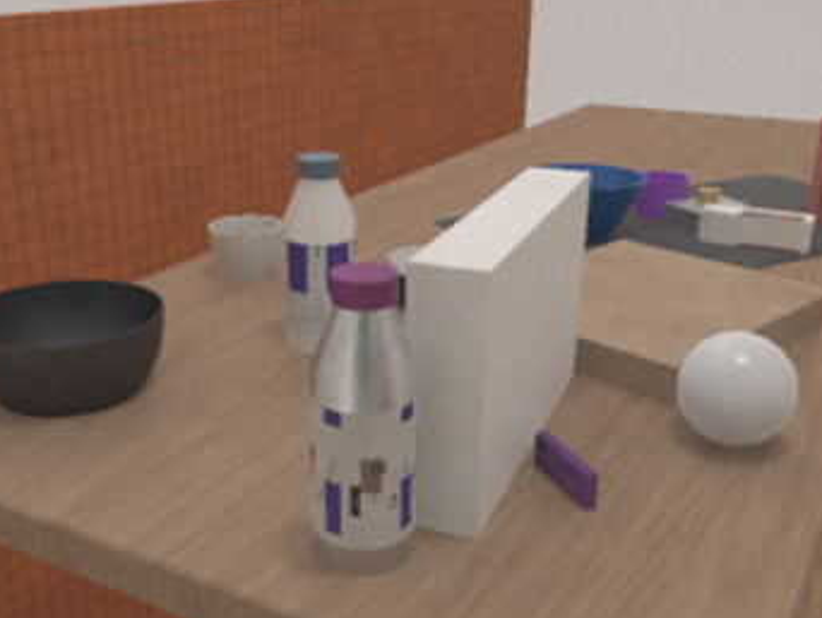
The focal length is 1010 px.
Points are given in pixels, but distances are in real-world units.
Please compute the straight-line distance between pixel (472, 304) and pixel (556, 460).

133 millimetres.

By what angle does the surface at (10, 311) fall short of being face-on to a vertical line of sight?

82°.

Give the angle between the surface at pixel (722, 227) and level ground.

90°.

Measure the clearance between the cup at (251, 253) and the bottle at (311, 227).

120 millimetres.

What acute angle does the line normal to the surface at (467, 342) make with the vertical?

90°.

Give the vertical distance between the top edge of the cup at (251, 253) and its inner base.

40 millimetres.

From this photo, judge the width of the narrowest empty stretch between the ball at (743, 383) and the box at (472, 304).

73 millimetres.

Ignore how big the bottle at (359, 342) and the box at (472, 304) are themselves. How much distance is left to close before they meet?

5 millimetres.

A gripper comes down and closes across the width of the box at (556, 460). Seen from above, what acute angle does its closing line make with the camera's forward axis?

68°.

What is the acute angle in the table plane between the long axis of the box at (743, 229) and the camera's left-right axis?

26°.

